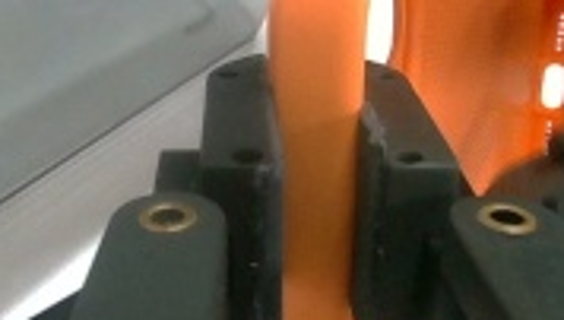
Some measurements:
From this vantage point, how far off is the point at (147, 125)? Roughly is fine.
10 inches
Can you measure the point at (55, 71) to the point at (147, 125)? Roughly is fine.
3 inches
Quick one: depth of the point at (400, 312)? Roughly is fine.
3 inches
